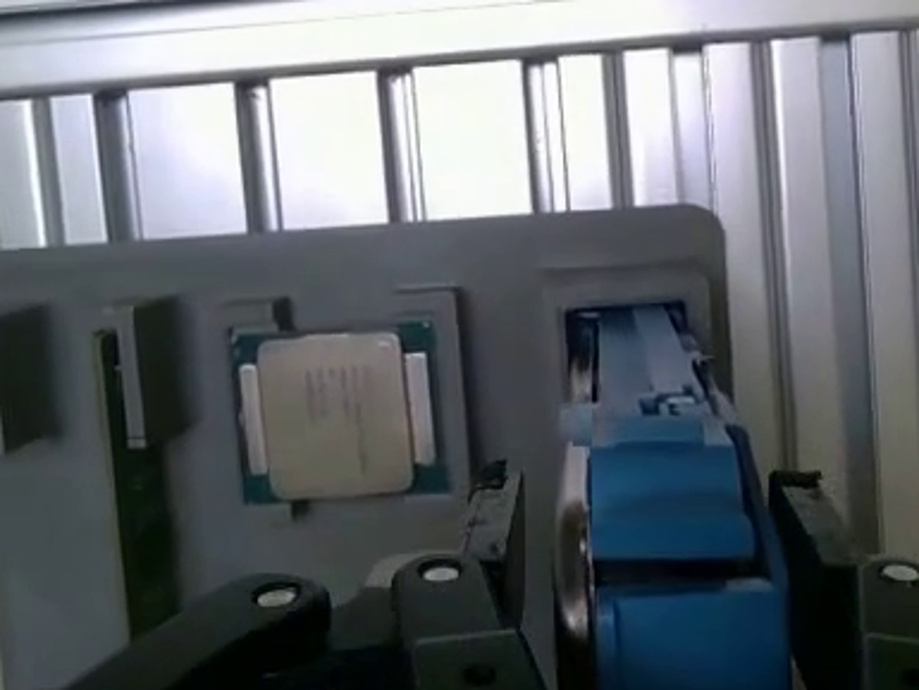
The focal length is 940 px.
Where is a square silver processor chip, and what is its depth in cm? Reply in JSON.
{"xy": [337, 430], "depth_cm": 23.7}
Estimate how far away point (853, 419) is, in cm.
25.7
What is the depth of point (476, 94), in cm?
25.4
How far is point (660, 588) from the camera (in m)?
0.10
